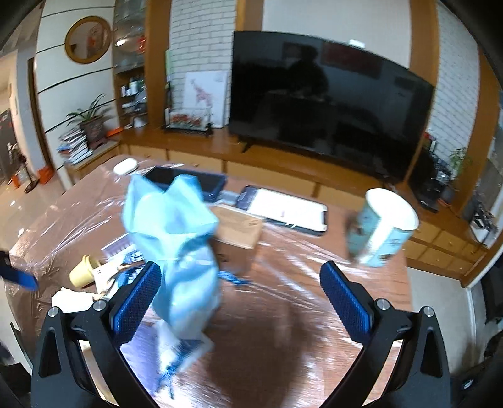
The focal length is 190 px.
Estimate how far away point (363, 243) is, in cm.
22.0
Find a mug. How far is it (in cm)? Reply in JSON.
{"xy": [386, 220], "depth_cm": 18.6}
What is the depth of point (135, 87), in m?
1.41
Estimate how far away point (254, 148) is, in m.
1.23
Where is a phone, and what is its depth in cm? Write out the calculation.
Location: (306, 216)
Edges: (239, 196), (326, 221)
Size in pixels = √((326 - 239)² + (221 - 196)²) = 91 px
Physical size ≈ 14.8 cm
Depth = focal length · physical size / size in pixels = 190 · 14.8 / 91 = 30.9 cm
